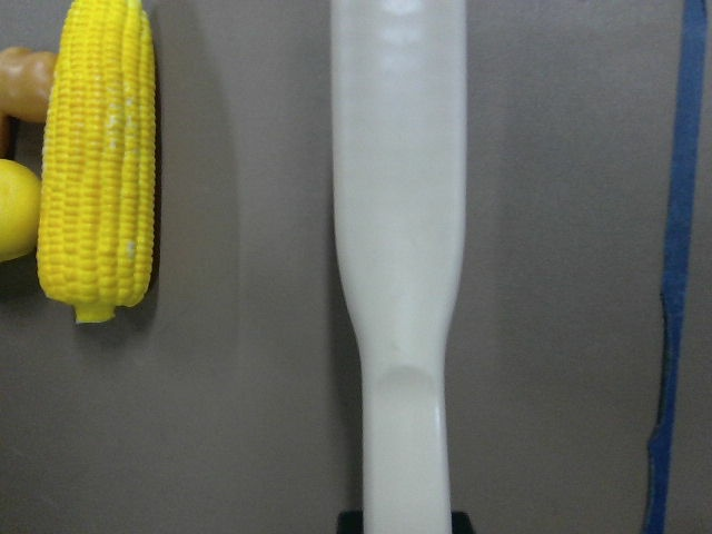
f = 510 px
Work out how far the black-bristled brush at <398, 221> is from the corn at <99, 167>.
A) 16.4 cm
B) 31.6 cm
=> A
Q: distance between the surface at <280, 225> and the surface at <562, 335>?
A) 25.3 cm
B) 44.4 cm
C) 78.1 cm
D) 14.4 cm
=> D
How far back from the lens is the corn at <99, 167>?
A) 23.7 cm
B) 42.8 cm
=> A
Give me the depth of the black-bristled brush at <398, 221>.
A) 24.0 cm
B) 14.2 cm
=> B
